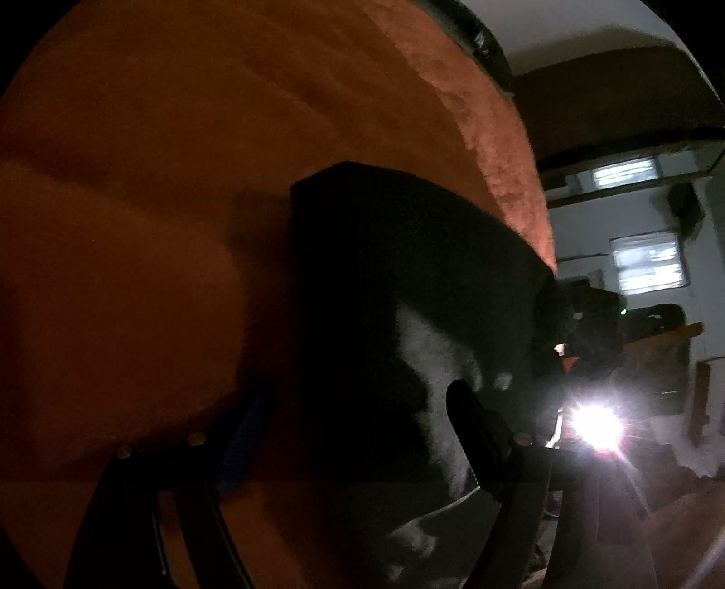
How much depth separates the point at (153, 143) from the point at (539, 161)? Roughly is fine.
88 centimeters
what is distance between the point at (539, 161) and the point at (234, 105)
Roughly is fine.
137 centimeters
distance camera the point at (210, 265)
Roughly is fine.
12 centimeters
Judge whether the point at (263, 142) lies more than 6 centimeters away from the camera.
yes
Which is at less depth: the point at (234, 105) or the point at (150, 272)?
the point at (150, 272)
Work out how far the point at (177, 187) is from the camera's viewpoint. Roughly is fine.
11 centimeters
